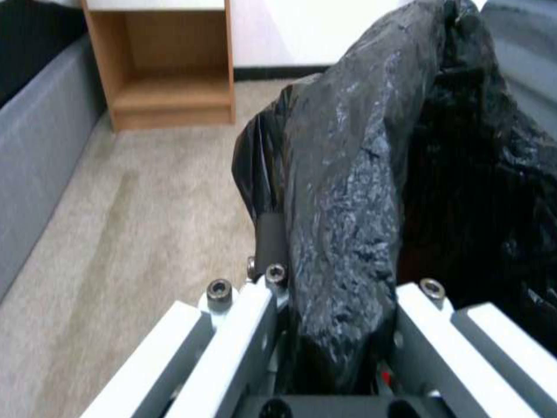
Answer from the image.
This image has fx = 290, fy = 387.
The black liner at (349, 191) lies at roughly 94 mm from the camera.
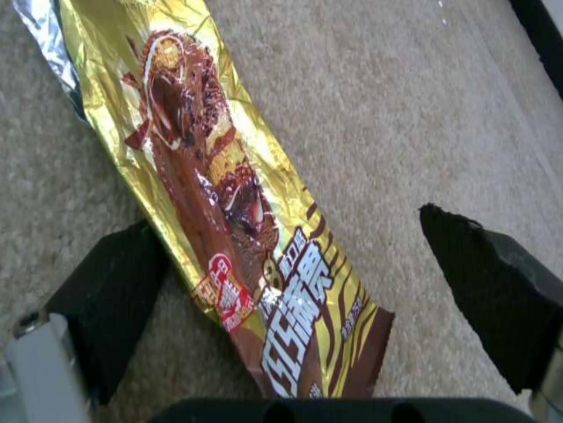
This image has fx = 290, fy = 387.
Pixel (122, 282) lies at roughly 79 mm from the camera.
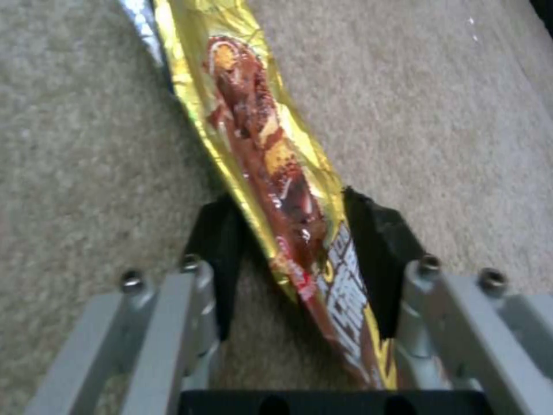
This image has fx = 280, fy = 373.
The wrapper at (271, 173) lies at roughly 121 mm from the camera.
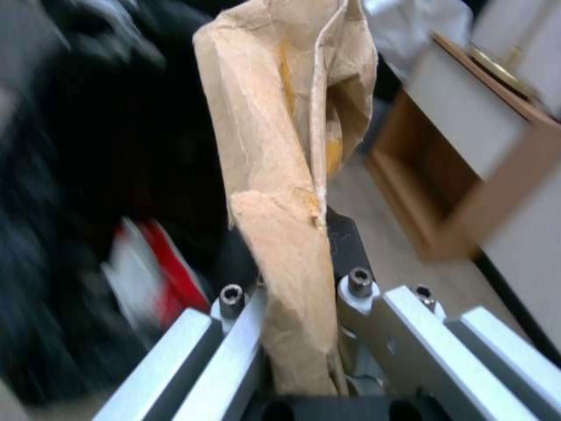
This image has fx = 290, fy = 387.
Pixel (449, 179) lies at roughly 1196 mm from the camera.
